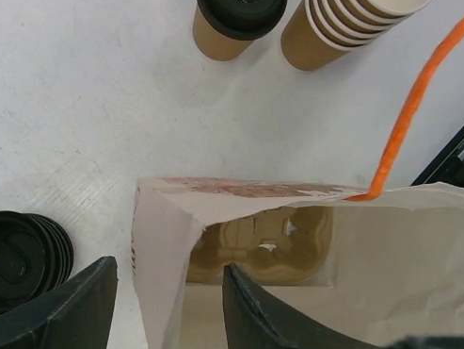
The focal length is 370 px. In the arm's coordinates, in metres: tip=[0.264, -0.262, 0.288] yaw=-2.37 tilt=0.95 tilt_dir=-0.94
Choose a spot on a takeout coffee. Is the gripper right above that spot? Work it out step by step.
Takeout coffee: at (239, 19)
Going straight down, the gripper lands at: (131, 253)
Gap right in the picture: about 0.088 m
Gap up in the picture: about 0.215 m
Picture right, in the arm's axes = (cos(yaw), sin(yaw)) = (cos(-2.37), sin(-2.37)) = (-0.717, -0.697)
Picture up, in the arm's axes = (-sin(yaw), cos(yaw)) = (0.697, -0.717)
Move = gap right * picture right + gap up * picture up = 0.088 * (-0.717, -0.697) + 0.215 * (0.697, -0.717) = (0.087, -0.215) m
Goal = tip + move = (0.264, -0.262) + (0.087, -0.215) = (0.351, -0.477) m
Distance to move = sqrt(0.087^2 + (-0.215)^2) = 0.232 m
Lined up (within 0.02 m)? 0.232 >= 0.02, so no
